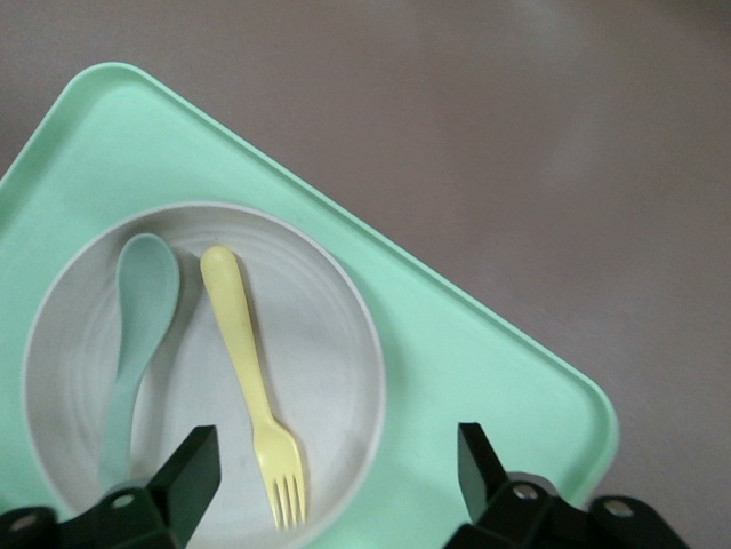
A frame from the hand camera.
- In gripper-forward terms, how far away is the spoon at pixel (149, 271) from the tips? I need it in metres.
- 0.094 metres
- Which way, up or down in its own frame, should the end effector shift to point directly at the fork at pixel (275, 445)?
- down
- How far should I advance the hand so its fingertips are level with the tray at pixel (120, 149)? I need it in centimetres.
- 12.2 centimetres
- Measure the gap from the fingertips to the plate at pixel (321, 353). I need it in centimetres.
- 9.8 centimetres
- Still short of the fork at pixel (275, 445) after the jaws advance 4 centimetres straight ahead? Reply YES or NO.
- YES
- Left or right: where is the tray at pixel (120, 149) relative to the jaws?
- left
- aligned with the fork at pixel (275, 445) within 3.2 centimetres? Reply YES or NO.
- NO
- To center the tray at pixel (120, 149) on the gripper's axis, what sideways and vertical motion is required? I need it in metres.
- left 0.140 metres, then up 0.125 metres
